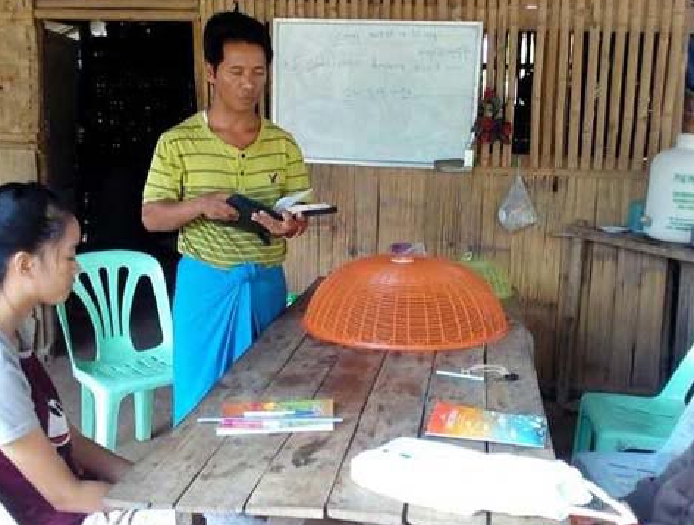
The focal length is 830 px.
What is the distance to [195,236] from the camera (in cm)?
261

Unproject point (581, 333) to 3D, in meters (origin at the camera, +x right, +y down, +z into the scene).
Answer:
(1.19, 0.36, 4.16)

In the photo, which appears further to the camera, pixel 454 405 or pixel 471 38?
pixel 471 38

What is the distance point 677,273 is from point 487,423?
259cm

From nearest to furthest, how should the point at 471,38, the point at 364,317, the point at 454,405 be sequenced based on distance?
the point at 454,405 → the point at 364,317 → the point at 471,38

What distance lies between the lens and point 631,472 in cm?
229

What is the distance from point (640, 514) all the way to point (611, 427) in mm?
823

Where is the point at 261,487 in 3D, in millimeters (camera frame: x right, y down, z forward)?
(-159, 421, 1540)

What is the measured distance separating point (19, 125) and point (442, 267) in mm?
3007

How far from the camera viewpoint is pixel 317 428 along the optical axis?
1826mm

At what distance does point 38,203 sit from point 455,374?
1.12 metres

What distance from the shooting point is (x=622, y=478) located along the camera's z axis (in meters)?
2.25

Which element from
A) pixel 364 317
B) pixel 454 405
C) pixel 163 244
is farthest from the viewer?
pixel 163 244

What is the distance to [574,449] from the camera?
315 centimetres

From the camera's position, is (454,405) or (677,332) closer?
(454,405)

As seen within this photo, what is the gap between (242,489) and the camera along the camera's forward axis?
153cm

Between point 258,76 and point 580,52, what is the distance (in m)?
1.98

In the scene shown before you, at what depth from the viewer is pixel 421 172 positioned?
4.20m

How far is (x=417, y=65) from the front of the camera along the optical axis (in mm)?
4080

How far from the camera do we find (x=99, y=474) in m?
2.07

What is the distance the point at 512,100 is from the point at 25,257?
2.84 m

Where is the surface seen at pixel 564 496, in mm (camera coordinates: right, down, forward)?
(387, 417, 1455)
